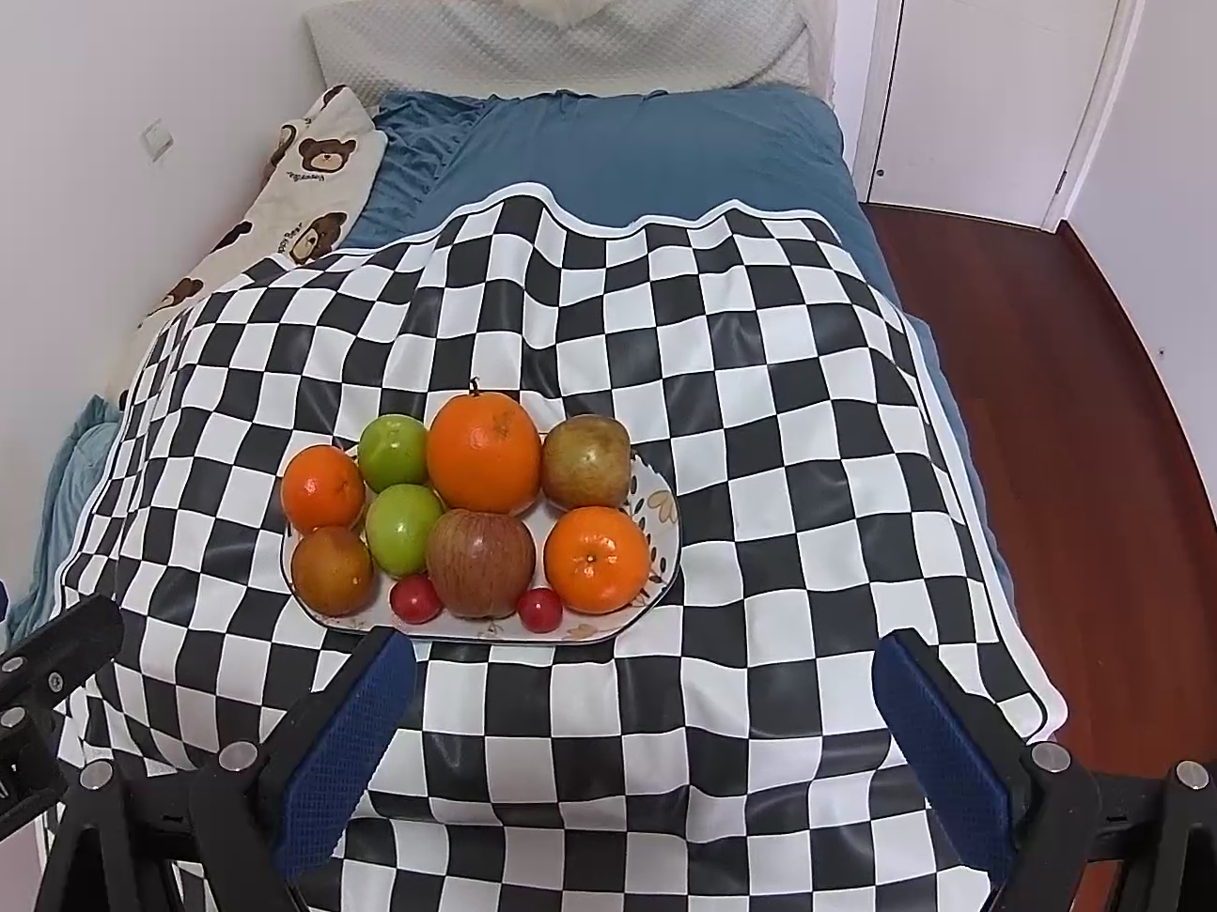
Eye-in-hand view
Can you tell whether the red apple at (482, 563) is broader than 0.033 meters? Yes.
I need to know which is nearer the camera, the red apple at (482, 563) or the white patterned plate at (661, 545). The red apple.
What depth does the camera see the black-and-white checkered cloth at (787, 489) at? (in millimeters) 351 millimeters.
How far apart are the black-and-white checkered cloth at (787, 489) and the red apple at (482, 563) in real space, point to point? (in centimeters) 19 centimeters.
